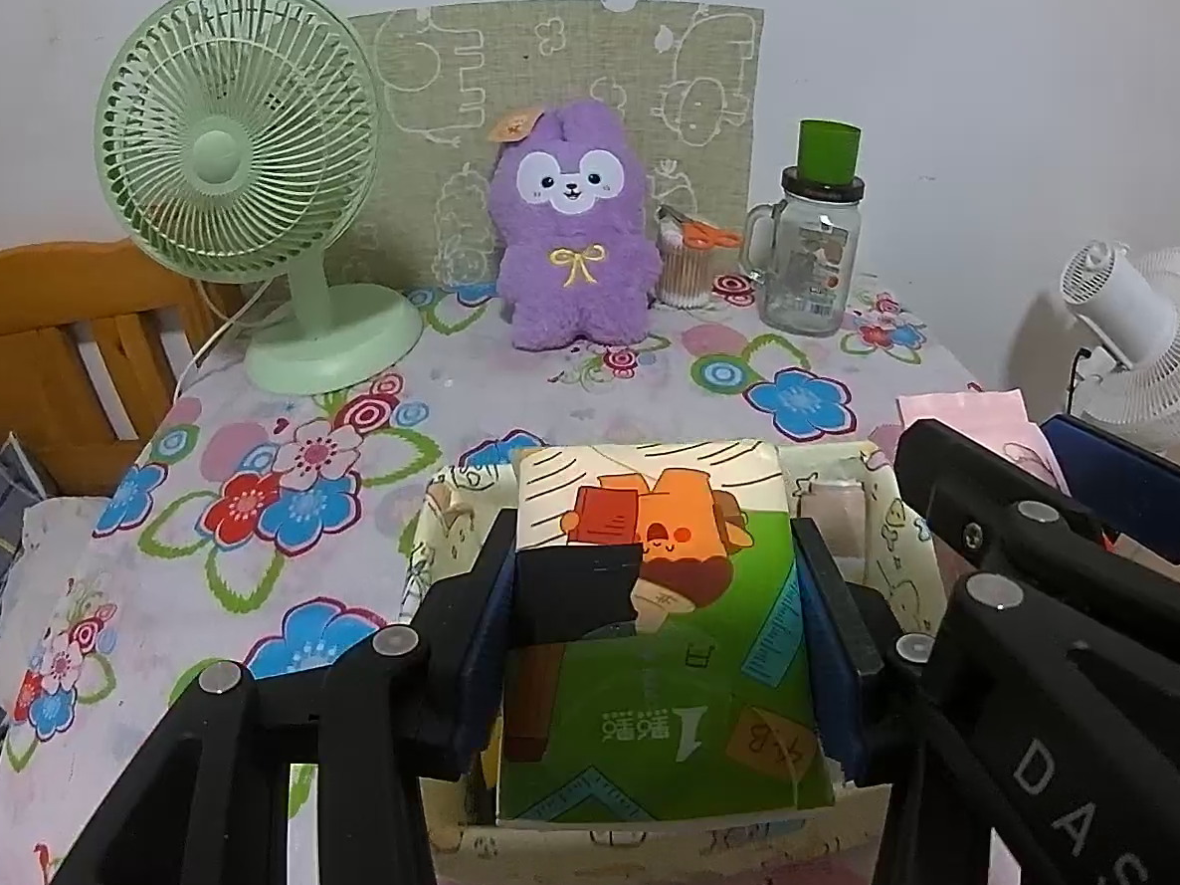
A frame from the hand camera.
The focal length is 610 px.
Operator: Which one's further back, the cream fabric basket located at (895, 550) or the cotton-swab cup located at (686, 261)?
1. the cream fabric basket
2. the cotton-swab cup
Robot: 2.
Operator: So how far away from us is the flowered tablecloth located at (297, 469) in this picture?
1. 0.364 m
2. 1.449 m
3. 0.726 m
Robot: 1.
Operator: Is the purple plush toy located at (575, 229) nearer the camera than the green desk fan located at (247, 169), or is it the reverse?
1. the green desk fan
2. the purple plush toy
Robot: 1.
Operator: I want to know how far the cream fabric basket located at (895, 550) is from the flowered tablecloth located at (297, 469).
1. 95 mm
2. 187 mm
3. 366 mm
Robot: 3.
